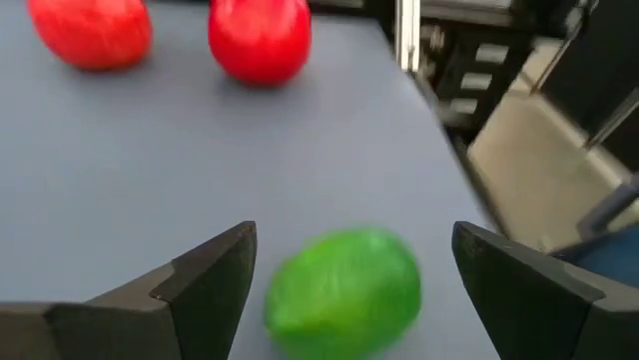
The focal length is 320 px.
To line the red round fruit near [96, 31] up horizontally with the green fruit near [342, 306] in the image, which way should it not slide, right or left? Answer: left
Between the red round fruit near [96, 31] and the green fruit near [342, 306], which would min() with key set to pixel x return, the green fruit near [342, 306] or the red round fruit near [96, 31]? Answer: the red round fruit
